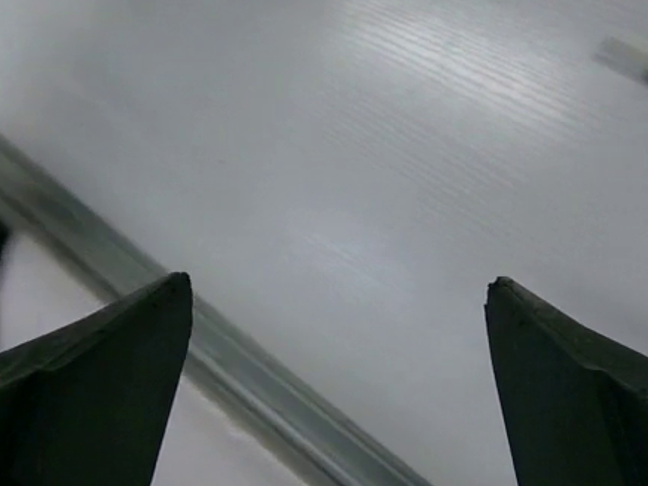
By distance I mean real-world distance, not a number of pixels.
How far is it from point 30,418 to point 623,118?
306 millimetres

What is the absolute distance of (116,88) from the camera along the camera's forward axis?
50.3 cm

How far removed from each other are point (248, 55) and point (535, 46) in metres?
0.206

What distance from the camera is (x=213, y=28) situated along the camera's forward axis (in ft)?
1.438

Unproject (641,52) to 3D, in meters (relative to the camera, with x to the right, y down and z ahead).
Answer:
(0.165, -0.099, 0.288)

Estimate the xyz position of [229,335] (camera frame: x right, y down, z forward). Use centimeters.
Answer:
(-7.4, 7.2, 46.9)

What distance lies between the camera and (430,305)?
37.2 centimetres

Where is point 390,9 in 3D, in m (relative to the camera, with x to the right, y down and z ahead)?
(0.042, -0.148, 0.360)

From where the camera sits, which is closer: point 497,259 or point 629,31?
point 629,31

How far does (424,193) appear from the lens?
0.364 meters

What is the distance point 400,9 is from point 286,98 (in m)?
0.102

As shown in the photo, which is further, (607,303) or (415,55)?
(415,55)

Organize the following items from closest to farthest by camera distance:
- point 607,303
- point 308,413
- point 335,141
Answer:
point 607,303 < point 335,141 < point 308,413

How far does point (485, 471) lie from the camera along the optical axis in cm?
36.7

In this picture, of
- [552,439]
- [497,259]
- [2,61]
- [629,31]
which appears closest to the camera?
[552,439]

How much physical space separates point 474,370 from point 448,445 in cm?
5.5

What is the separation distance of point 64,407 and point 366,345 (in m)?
0.322

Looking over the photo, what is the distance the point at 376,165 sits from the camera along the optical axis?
1.244 ft

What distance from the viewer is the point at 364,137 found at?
0.381 meters

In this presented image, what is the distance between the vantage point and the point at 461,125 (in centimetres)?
34.5

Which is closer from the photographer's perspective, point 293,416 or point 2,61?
point 293,416

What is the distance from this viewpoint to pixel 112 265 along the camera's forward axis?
53.5cm

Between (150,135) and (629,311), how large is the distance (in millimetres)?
379
